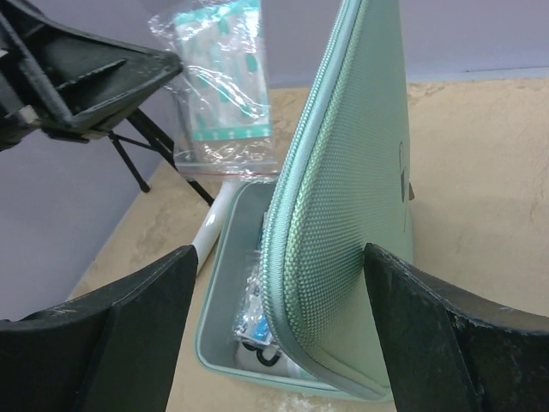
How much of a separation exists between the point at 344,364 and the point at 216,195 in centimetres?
52.6

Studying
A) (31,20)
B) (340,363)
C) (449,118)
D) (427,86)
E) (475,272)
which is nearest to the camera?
(340,363)

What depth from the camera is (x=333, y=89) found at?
12.9 centimetres

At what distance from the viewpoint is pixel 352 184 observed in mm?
140

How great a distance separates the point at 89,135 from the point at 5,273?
58.9 centimetres

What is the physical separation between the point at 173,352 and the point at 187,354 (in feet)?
1.312

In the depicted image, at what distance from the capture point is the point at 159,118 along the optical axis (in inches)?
32.15

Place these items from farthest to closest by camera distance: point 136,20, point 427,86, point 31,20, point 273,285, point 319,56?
point 136,20, point 319,56, point 427,86, point 31,20, point 273,285

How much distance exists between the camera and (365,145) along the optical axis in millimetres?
154

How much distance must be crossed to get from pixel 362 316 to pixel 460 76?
0.495m

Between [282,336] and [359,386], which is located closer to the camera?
[282,336]

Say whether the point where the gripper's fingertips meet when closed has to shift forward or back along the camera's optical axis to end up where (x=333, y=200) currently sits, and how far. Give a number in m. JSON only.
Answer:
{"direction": "back", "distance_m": 0.026}

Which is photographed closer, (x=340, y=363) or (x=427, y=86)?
(x=340, y=363)

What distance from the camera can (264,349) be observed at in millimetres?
410

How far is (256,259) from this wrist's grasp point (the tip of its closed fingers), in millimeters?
319

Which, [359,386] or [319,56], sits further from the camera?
[319,56]

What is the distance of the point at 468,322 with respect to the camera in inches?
2.58

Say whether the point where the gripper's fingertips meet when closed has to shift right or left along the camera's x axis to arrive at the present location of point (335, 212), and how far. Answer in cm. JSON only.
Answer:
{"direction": "right", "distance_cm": 2.2}

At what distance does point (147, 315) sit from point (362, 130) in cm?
11.2

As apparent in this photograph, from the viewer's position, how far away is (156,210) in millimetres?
694

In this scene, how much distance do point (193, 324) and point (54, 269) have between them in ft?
1.351

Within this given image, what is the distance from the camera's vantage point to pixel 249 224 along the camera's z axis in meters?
0.473

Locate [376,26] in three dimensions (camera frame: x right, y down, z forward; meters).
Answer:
(0.047, -0.092, 0.167)

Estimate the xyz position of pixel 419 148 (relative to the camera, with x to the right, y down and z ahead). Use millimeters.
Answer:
(195, -89, 472)

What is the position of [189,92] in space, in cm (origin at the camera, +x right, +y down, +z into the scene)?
(-6.5, -8.4, 23.8)

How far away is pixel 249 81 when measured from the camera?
224mm

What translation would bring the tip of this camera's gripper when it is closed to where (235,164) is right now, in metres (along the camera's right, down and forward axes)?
(-0.032, -0.052, 0.096)
